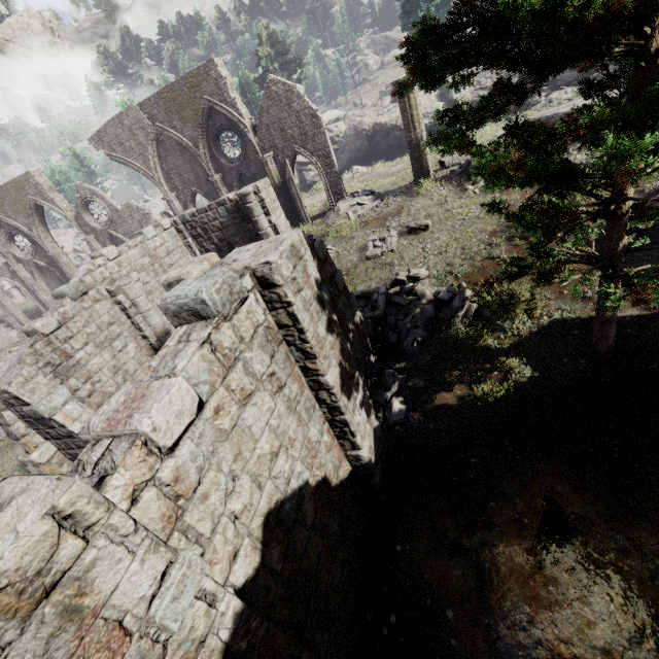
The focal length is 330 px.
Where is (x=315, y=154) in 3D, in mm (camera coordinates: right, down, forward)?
(-789, -9907, 18703)

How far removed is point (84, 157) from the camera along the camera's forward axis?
55719 millimetres

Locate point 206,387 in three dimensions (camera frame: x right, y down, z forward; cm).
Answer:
(-125, 59, 335)

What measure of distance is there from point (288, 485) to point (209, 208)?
46.1ft

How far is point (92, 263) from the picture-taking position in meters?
12.0

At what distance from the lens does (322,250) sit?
704 cm

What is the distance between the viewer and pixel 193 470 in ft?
9.98

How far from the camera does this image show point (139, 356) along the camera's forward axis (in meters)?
13.1

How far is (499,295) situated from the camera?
31.4 feet

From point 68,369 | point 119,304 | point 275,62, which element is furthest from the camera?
point 275,62

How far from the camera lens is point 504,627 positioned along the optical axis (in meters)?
5.21

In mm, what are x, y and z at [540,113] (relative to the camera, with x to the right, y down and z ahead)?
(13241, -13564, 20719)

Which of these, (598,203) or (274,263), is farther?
(598,203)

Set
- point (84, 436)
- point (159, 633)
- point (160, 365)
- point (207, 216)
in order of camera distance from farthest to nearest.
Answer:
point (207, 216)
point (160, 365)
point (84, 436)
point (159, 633)

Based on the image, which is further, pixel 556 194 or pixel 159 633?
pixel 556 194

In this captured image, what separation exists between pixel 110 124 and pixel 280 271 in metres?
23.9

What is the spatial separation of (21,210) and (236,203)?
2096 centimetres

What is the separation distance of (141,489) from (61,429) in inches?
360

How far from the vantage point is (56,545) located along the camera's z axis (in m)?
1.69

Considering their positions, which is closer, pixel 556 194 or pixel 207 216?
pixel 556 194

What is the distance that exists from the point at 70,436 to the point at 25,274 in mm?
26425

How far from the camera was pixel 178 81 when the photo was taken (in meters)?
18.3

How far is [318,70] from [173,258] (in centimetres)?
6464
